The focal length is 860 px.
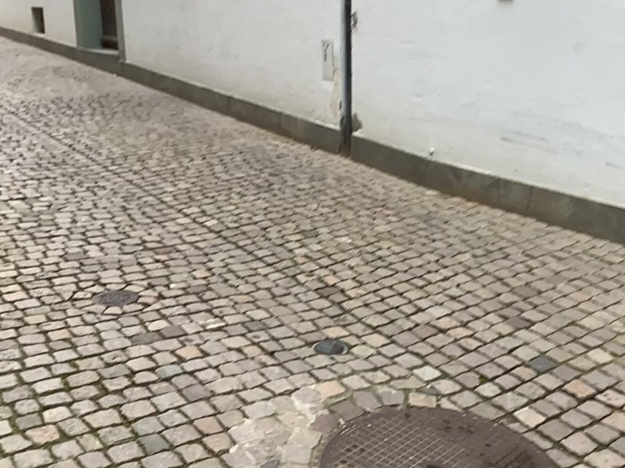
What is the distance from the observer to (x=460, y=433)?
2.80 m

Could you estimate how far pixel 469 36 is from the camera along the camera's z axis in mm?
4858

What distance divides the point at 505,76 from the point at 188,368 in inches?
101

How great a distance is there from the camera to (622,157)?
13.7ft

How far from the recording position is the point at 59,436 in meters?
2.67

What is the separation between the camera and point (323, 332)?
11.5 ft

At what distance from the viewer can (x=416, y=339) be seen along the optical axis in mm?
3422

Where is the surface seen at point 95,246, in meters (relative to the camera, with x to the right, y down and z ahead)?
(-1.09, 0.06, 4.38)

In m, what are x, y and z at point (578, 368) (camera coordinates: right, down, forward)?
(0.98, 0.50, 3.16)

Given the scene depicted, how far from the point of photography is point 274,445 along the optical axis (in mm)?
2695

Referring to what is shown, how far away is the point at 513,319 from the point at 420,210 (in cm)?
143

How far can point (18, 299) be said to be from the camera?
3.69 meters

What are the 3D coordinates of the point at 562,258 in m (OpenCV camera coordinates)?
(1.20, 0.12, 4.12)

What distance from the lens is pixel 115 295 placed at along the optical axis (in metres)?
3.78
